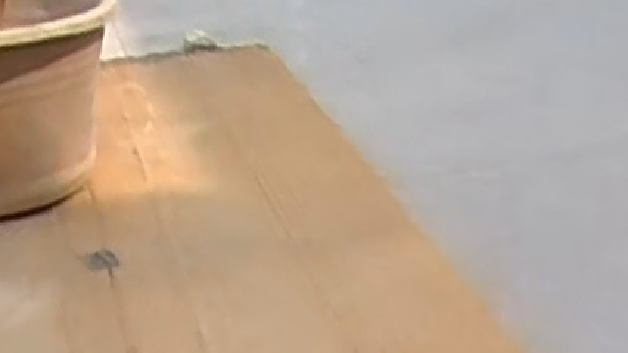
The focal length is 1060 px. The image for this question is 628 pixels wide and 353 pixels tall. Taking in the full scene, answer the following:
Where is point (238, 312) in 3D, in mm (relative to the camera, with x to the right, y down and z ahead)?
(-64, 115, 897)

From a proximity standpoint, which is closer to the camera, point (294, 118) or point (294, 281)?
point (294, 281)

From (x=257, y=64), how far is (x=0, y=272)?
0.522m

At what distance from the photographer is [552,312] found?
35.73 inches

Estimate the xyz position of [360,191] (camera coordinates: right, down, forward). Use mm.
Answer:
(48, 15, 1092)

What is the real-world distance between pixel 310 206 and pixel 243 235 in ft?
0.241

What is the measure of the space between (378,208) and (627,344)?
12.09 inches

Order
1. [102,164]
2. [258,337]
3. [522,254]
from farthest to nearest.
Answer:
1. [102,164]
2. [522,254]
3. [258,337]

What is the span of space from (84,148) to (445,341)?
454 millimetres

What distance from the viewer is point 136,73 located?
1.399 m

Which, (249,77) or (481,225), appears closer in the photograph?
(481,225)

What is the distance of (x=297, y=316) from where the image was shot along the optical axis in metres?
0.873

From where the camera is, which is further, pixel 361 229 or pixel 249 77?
pixel 249 77

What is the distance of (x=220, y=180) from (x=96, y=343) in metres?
0.335

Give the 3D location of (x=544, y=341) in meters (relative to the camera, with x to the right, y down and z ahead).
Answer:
(0.188, 0.134, 0.873)

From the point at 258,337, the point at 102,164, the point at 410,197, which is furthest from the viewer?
the point at 102,164

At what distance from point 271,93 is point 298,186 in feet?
0.824

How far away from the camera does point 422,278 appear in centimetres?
95.3

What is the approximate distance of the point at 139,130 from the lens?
1.275m

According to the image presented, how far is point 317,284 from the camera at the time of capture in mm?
916

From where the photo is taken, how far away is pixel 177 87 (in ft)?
4.427

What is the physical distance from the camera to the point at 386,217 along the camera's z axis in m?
1.058

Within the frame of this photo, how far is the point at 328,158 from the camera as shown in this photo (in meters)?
1.152
